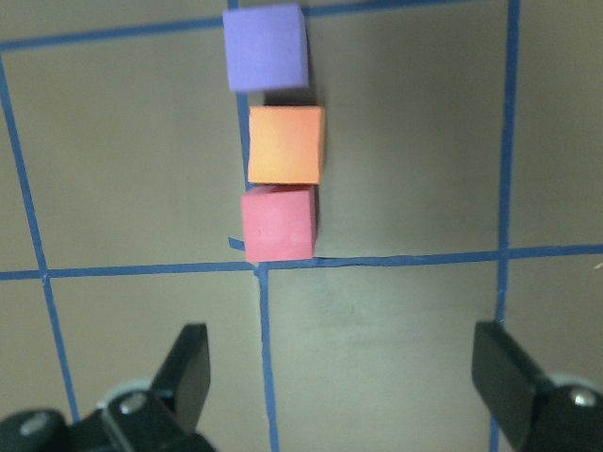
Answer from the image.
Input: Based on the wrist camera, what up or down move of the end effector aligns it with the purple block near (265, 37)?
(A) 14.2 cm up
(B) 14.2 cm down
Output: A
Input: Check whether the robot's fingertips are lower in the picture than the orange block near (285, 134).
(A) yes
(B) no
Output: A
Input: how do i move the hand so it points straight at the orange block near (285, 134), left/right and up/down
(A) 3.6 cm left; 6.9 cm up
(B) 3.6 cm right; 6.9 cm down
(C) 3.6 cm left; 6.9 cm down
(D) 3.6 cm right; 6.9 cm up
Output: A
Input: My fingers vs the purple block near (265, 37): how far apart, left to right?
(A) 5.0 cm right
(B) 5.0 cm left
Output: B
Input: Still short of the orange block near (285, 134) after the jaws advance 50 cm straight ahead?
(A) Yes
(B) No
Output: B
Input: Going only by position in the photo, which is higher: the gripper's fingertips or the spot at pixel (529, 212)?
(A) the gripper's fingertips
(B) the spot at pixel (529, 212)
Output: B
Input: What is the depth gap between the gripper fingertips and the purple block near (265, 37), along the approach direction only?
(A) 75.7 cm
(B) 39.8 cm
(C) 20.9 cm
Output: C
